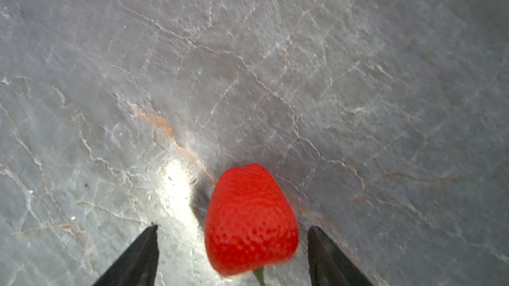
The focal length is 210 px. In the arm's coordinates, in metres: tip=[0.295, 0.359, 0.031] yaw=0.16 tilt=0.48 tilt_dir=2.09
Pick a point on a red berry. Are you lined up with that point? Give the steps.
Red berry: pixel (250, 221)
Where the gripper would land: (229, 239)
Error right in the image ≈ 0.011 m
Error up in the image ≈ 0.014 m
Image right, in the arm's axes = (cos(yaw), sin(yaw)) = (cos(0.16), sin(0.16)) = (0.987, 0.159)
Image up, in the arm's axes = (-sin(yaw), cos(yaw)) = (-0.159, 0.987)
Move = error right × image right + error up × image up = 0.011 × (0.987, 0.159) + 0.014 × (-0.159, 0.987) = (0.009, 0.016) m
Goal = tip + move = (0.295, 0.359) + (0.009, 0.016) = (0.304, 0.375) m
Length of the move = √(0.009² + 0.016²) = 0.018 m
Lined up (within 0.02 m)? 0.018 < 0.02, so yes
